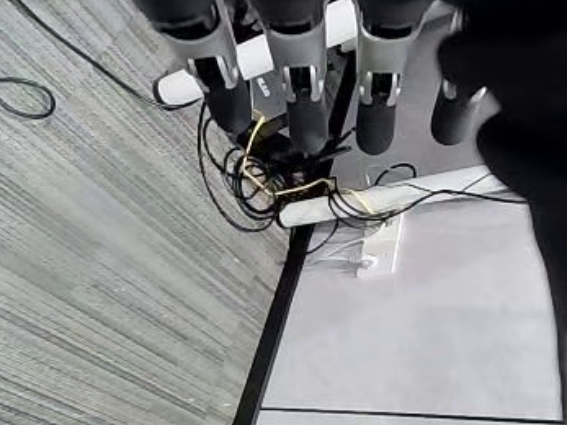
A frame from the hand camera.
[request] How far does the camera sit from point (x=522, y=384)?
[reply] ~26.3 inches
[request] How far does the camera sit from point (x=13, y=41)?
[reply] ~27.0 inches
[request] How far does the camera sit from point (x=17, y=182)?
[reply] ~26.4 inches
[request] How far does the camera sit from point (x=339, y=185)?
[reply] ~39.3 inches
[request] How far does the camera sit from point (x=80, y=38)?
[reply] ~30.0 inches
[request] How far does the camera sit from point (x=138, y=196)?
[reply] ~32.0 inches
